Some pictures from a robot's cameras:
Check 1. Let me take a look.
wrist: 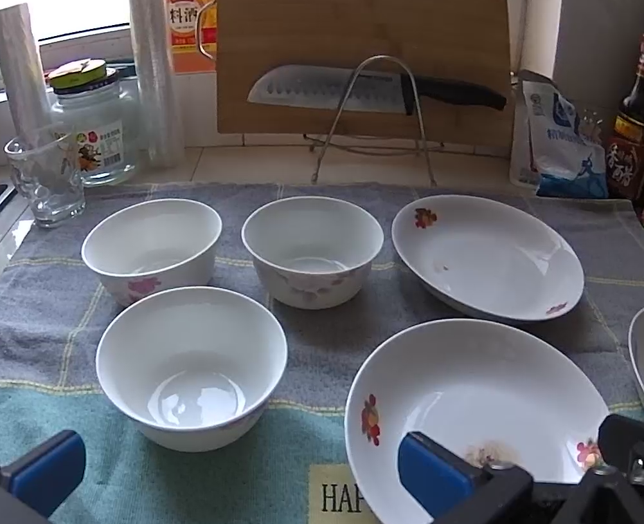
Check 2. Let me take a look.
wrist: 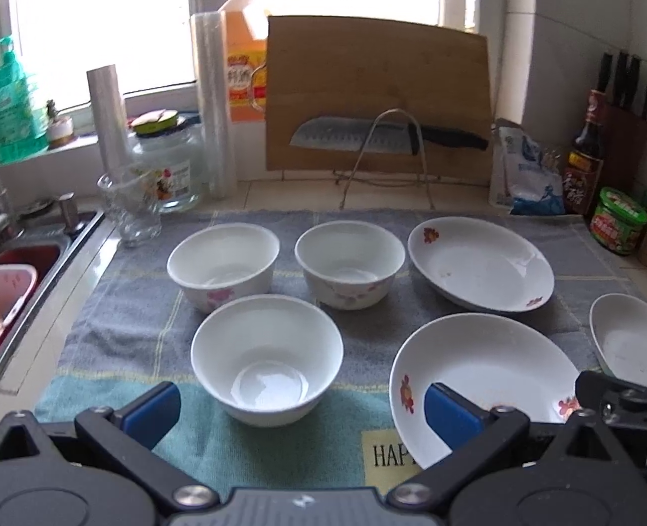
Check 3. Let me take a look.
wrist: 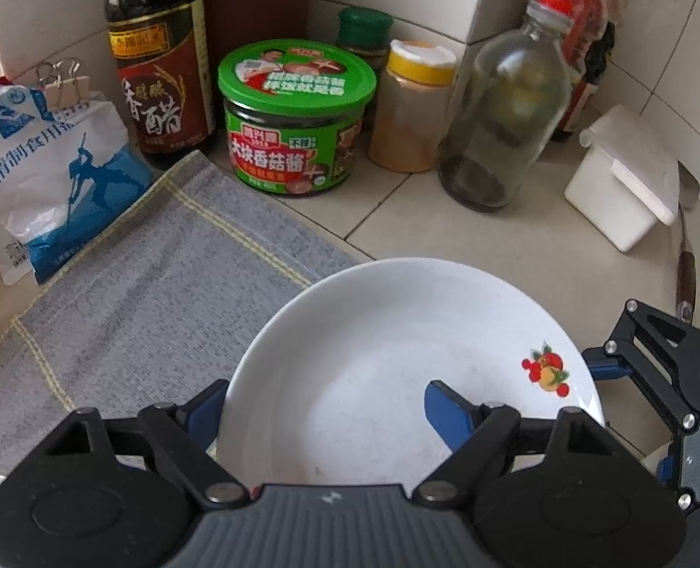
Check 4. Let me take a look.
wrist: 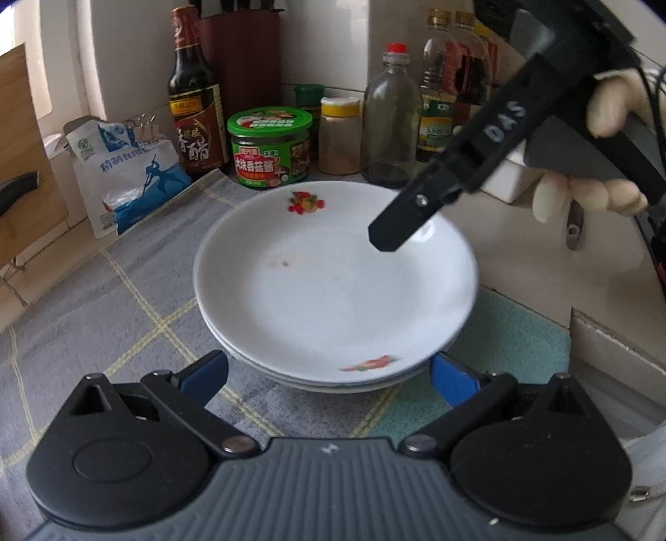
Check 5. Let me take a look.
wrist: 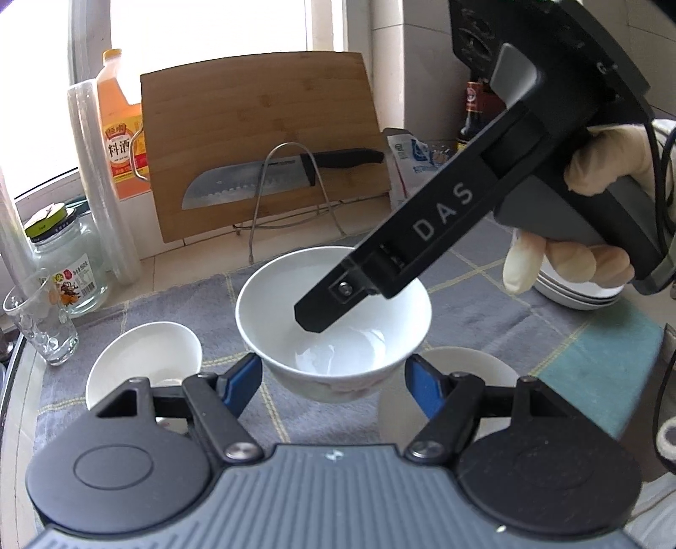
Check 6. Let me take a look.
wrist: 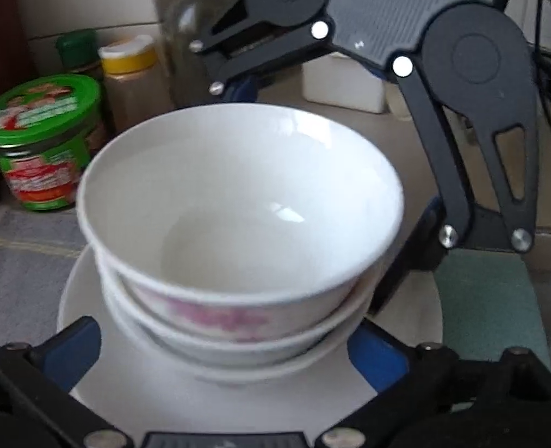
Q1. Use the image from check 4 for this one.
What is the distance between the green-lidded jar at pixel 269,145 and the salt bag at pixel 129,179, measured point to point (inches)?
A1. The actual distance between the green-lidded jar at pixel 269,145 and the salt bag at pixel 129,179 is close to 6.9 inches.

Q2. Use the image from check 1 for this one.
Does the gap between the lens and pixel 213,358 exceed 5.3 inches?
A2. yes

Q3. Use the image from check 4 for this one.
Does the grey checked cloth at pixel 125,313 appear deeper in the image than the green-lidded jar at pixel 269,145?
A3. no

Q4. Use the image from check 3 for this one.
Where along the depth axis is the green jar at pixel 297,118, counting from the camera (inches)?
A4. Seen from the camera, the green jar at pixel 297,118 lies at a depth of 7.7 inches.

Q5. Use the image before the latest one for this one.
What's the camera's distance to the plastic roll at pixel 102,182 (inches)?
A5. From the lens, the plastic roll at pixel 102,182 is about 12.7 inches away.

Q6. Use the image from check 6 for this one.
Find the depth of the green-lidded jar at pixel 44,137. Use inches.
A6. In camera coordinates, the green-lidded jar at pixel 44,137 has a depth of 9.9 inches.

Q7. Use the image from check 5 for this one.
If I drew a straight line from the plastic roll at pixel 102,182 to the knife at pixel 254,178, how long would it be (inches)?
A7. Going straight from the plastic roll at pixel 102,182 to the knife at pixel 254,178 covers 8.8 inches.

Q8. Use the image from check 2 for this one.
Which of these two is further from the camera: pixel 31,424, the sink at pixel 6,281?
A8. When pixel 31,424 and the sink at pixel 6,281 are compared by camera distance, the farther is the sink at pixel 6,281.

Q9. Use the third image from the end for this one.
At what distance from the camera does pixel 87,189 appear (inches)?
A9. As far as I can tell, pixel 87,189 is 11.2 inches from the camera.

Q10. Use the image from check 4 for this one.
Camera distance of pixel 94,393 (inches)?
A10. Relative to the camera, pixel 94,393 sits at a depth of 2.8 inches.

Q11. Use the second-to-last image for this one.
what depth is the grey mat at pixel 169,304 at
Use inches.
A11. The camera sees the grey mat at pixel 169,304 at a depth of 13.9 inches.

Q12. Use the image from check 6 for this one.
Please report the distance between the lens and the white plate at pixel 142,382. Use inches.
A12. From the lens, the white plate at pixel 142,382 is about 7.0 inches away.

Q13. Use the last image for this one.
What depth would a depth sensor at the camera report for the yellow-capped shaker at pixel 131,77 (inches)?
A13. The camera is separated from the yellow-capped shaker at pixel 131,77 by 12.2 inches.

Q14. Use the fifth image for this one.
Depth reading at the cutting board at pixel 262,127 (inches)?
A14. In camera coordinates, the cutting board at pixel 262,127 has a depth of 15.8 inches.

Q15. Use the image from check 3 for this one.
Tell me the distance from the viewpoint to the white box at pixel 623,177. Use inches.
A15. The camera sees the white box at pixel 623,177 at a depth of 9.3 inches.

